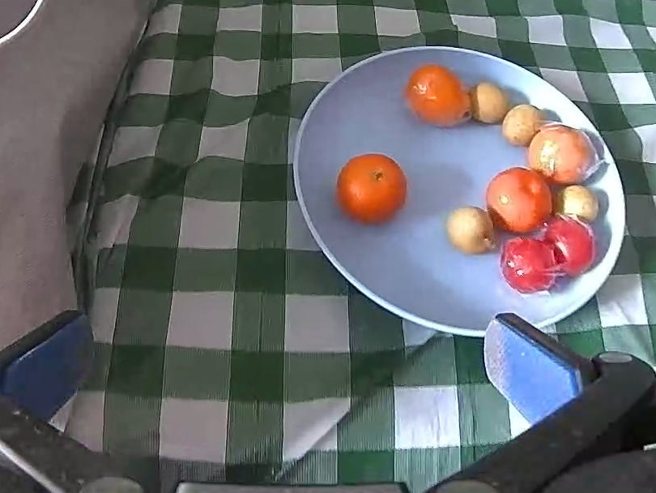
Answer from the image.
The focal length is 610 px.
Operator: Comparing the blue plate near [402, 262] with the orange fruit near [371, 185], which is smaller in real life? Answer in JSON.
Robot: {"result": "orange fruit"}
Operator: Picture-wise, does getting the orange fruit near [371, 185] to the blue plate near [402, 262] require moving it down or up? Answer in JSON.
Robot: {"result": "down"}
